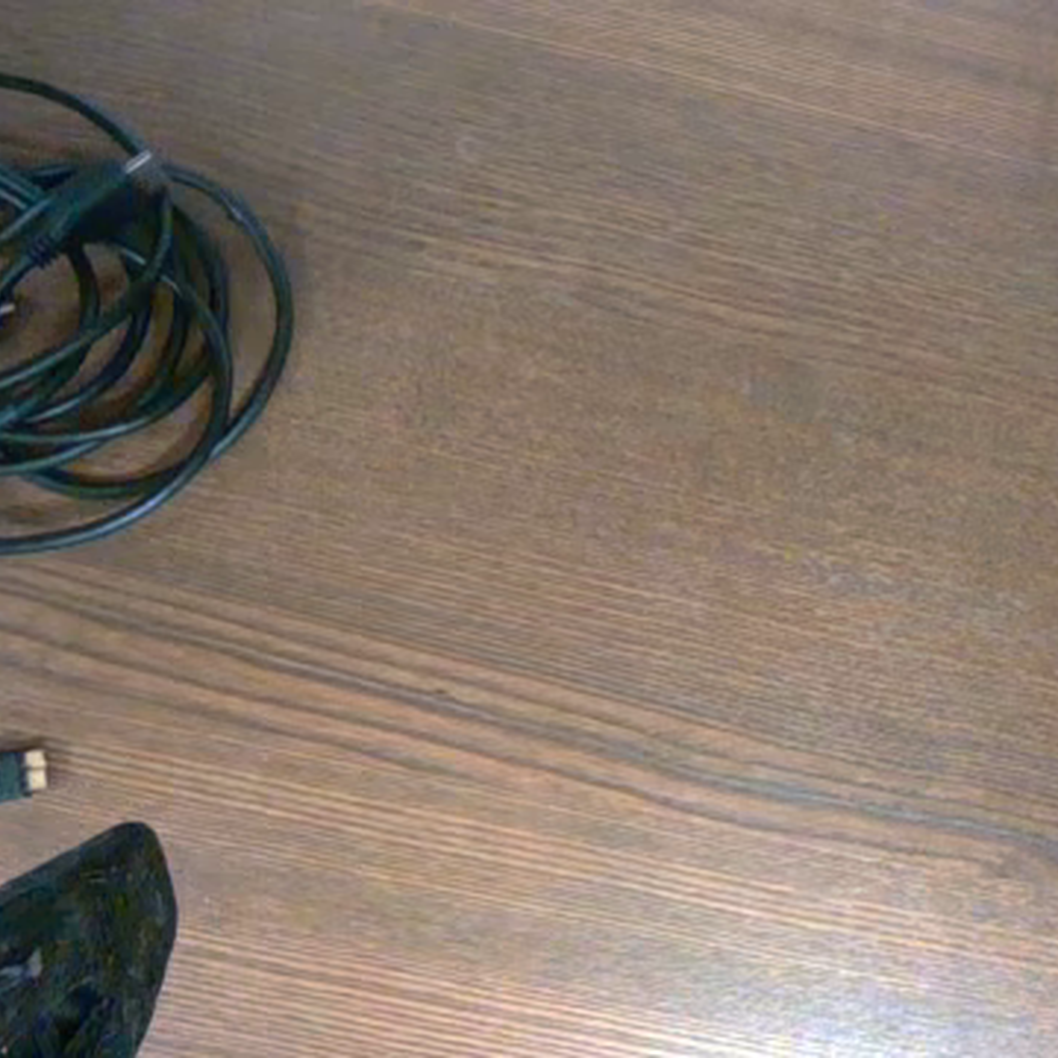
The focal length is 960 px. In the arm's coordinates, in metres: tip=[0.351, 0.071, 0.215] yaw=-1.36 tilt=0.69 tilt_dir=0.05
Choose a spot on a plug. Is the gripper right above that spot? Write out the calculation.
Plug: pixel (7, 777)
Going straight down, the gripper lands at: (548, 803)
Gap right in the picture ≈ -0.163 m
Gap up in the picture ≈ 0.006 m
Picture right, in the arm's axes = (cos(yaw), sin(yaw)) = (cos(-1.36), sin(-1.36)) = (0.209, -0.978)
Picture up, in the arm's axes = (-sin(yaw), cos(yaw)) = (0.978, 0.209)
Move = gap right * picture right + gap up * picture up = -0.163 * (0.209, -0.978) + 0.006 * (0.978, 0.209) = (-0.028, 0.161) m
New position = tip + move = (0.351, 0.071) + (-0.028, 0.161) = (0.323, 0.232) m
Distance to move = sqrt((-0.028)^2 + 0.161^2) = 0.163 m
Lined up (within 0.02 m)? 0.163 >= 0.02, so no
